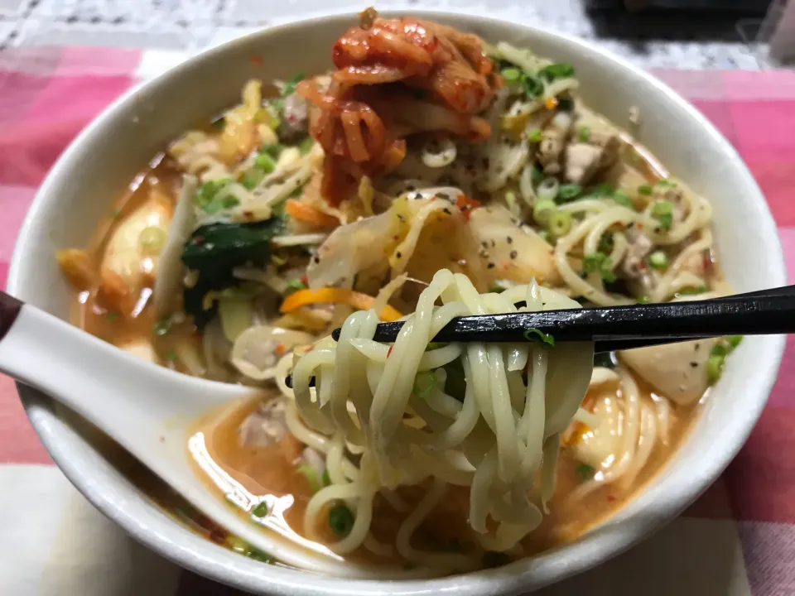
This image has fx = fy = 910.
how far apart the shredded carrot at (336, 299) and the napa cabbage piece at (400, 245)
I need it in inches. Just the number.
0.9
How far does the camera sit from the shredded carrot at (336, 299), in inches? Just the number.
9.2
